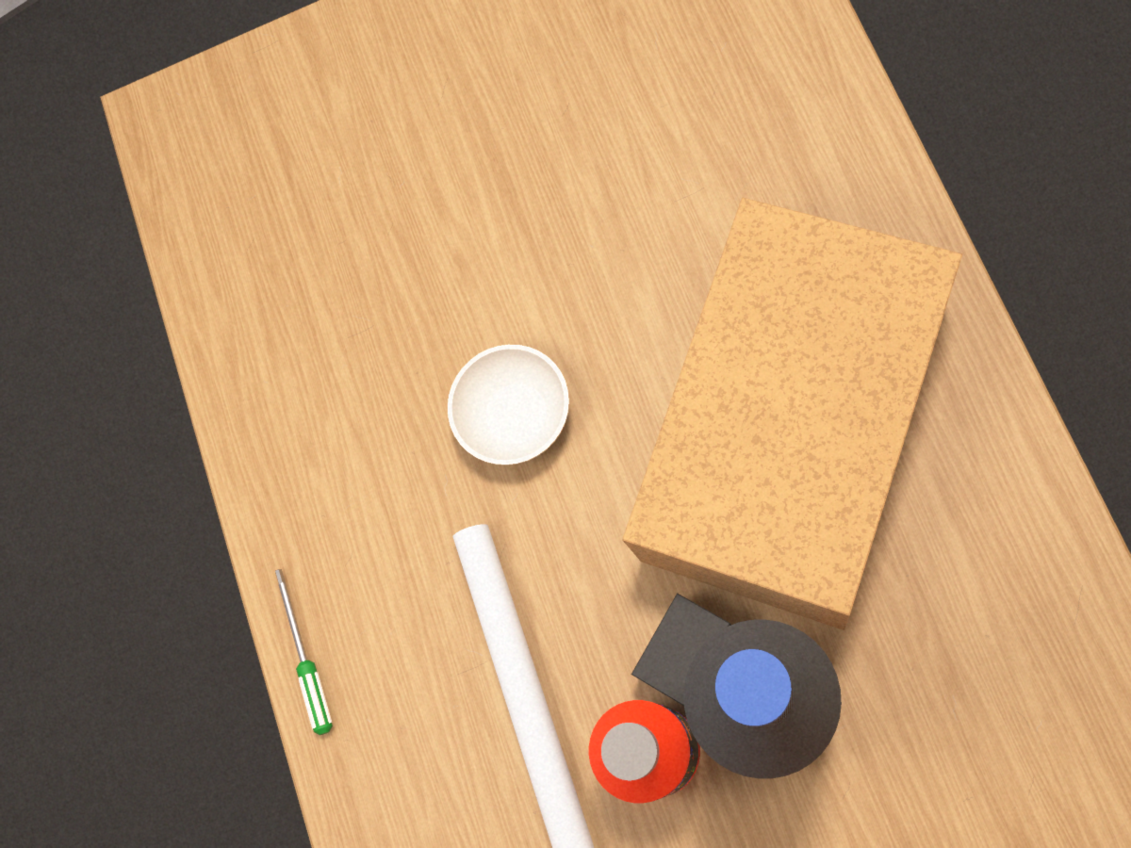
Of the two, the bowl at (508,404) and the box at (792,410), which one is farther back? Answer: The bowl
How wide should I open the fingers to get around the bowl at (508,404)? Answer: 3.2 inches
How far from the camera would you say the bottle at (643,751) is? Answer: 26.5 inches
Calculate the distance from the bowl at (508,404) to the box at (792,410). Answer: 8.4 inches
